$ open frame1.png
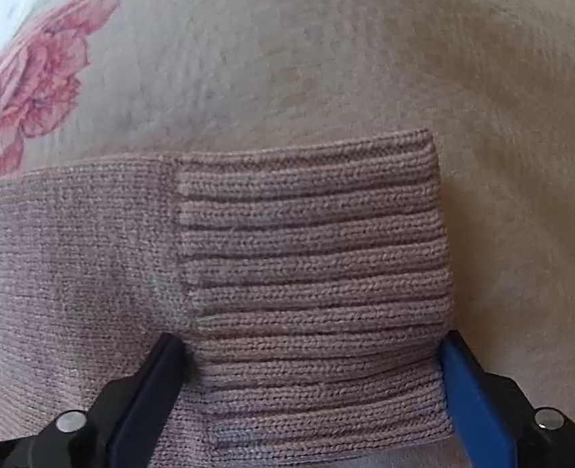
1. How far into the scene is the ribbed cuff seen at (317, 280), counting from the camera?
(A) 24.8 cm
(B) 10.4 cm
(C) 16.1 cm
(B)
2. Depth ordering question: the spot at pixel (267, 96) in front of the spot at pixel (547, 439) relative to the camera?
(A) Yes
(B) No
(B)
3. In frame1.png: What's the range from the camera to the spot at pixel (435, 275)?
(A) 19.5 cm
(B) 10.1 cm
(B)
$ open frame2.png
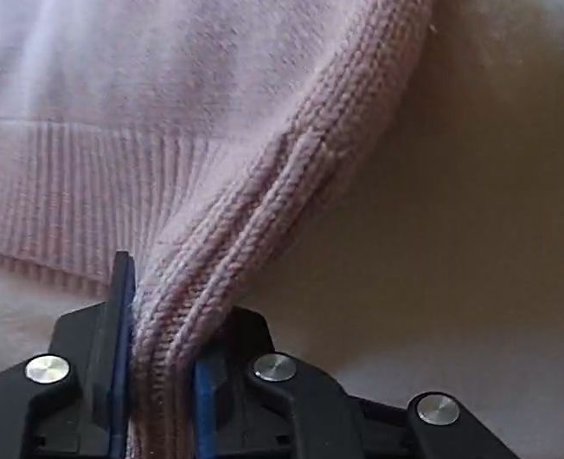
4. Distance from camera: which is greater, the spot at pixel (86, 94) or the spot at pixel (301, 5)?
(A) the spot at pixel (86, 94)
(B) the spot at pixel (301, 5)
(A)
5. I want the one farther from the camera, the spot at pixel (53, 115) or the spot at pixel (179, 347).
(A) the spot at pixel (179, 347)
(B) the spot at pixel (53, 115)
(B)
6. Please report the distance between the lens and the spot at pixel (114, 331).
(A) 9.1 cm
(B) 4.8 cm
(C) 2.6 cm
(A)
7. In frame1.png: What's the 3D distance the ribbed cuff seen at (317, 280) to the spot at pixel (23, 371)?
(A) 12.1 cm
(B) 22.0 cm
(A)
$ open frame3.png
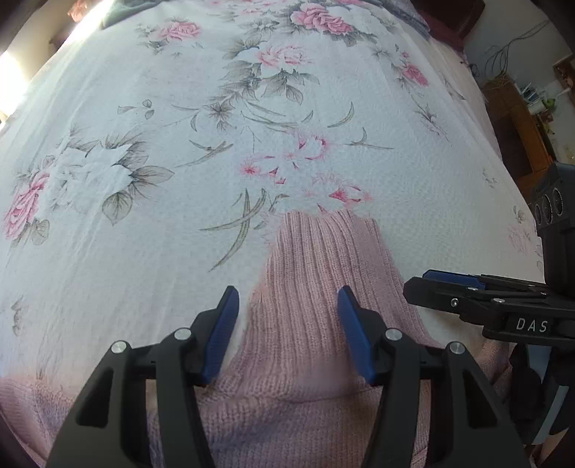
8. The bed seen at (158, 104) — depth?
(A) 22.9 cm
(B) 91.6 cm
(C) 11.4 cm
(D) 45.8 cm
(A)
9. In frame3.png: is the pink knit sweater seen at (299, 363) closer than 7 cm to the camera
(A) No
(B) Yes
(A)
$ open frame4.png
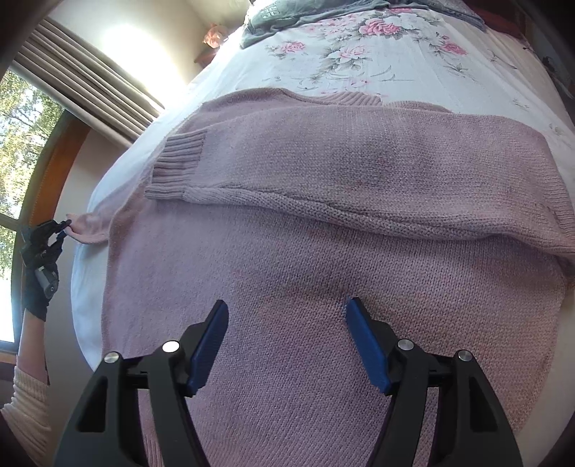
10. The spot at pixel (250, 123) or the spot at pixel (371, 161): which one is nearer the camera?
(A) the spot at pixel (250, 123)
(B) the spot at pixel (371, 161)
(B)
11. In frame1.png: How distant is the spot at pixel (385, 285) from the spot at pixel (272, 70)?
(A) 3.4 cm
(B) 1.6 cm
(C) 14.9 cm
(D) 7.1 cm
(D)
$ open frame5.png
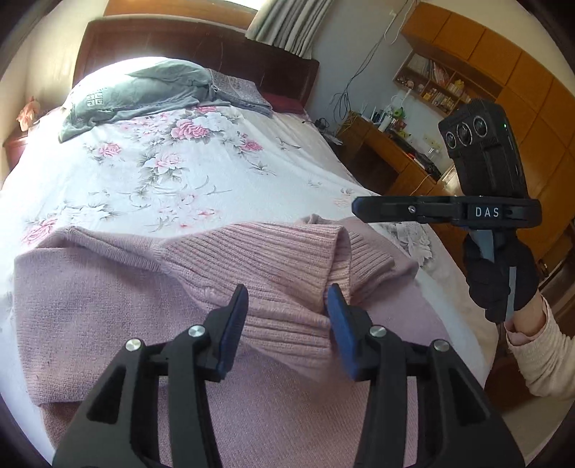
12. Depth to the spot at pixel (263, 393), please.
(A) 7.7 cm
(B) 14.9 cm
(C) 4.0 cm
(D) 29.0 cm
(B)
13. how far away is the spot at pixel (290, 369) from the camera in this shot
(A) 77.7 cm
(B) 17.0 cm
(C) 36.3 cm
(B)
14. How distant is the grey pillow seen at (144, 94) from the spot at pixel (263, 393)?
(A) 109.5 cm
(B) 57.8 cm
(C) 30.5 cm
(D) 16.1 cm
(A)
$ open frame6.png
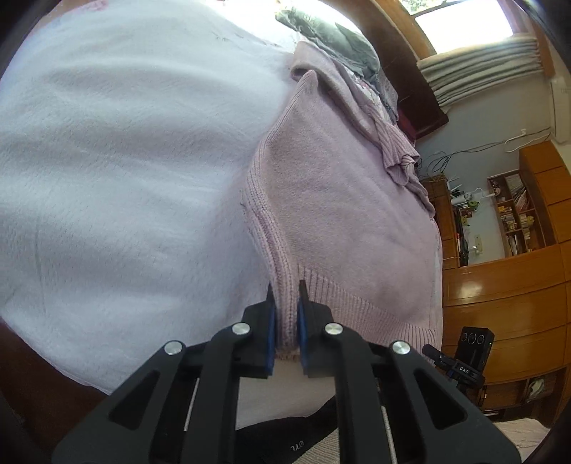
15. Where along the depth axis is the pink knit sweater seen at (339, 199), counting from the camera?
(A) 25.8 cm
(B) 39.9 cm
(A)
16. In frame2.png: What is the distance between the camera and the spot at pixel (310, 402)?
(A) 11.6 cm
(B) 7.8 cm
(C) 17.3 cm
(B)
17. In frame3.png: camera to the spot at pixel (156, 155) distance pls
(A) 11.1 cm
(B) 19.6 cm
(B)
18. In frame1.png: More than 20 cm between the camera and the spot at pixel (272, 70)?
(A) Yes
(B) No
(B)
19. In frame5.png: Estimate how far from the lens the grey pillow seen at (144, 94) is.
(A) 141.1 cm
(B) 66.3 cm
(B)
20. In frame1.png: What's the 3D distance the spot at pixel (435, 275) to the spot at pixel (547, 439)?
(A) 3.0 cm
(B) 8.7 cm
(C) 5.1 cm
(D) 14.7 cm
(C)
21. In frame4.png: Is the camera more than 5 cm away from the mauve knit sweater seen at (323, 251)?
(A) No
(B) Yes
(B)
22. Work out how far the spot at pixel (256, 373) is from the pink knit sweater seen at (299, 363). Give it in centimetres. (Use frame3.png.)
2.3 cm
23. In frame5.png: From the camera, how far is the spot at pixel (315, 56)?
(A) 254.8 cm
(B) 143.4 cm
(B)
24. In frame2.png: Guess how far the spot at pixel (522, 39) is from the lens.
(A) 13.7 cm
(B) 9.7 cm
(B)
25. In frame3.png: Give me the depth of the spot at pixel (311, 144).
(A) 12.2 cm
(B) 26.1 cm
(B)
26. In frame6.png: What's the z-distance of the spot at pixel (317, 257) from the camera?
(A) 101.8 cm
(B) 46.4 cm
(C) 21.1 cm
(C)
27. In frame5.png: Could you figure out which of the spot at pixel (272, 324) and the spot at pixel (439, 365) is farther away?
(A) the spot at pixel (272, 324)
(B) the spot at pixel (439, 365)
(A)
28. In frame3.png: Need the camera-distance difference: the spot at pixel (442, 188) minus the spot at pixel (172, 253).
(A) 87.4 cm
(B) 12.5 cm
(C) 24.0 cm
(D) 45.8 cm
(B)
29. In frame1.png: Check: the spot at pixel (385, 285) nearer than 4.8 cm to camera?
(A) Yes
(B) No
(B)
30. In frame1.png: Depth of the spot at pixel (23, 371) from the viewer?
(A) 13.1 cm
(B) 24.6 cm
(A)
